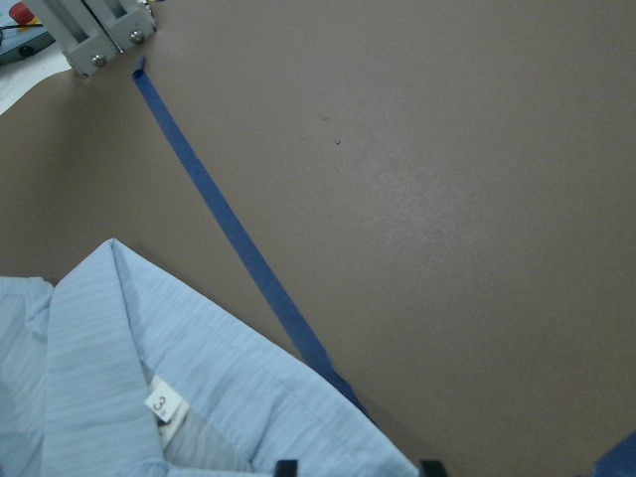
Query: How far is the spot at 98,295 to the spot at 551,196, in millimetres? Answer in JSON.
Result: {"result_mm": 226}
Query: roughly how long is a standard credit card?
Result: a standard credit card is about 8.6 cm long.
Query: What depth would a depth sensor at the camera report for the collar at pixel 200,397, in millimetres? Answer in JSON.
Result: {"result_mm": 200}
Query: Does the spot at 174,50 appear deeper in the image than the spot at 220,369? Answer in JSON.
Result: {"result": true}
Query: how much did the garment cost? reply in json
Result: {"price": null, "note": "can't tell the cost from a photo"}
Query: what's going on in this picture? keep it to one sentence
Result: a light blue piece of clothing with a small white tag lies on a brown surface marked with a strip of blue tape, with some metal hardware at the top left.
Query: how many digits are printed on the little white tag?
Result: there's just one digit on it.
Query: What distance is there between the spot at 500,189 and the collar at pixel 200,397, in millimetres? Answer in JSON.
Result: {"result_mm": 165}
